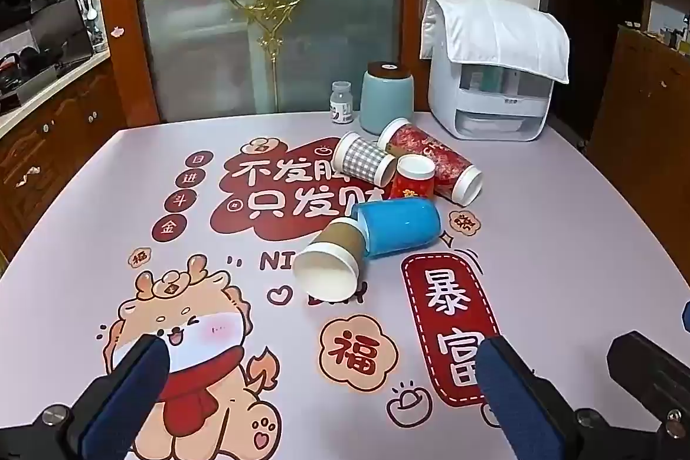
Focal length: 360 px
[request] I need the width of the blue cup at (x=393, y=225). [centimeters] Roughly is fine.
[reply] Around 7 centimeters across.
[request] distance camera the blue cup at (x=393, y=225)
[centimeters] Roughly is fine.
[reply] 44 centimeters from the camera.
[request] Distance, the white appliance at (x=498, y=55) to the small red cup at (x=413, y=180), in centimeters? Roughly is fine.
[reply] Approximately 34 centimeters.
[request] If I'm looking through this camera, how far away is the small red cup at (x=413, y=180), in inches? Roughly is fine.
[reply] It's roughly 19 inches from the lens.
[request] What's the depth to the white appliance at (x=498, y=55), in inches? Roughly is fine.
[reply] 22 inches or so.
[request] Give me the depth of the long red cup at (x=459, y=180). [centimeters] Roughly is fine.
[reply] About 51 centimeters from the camera.
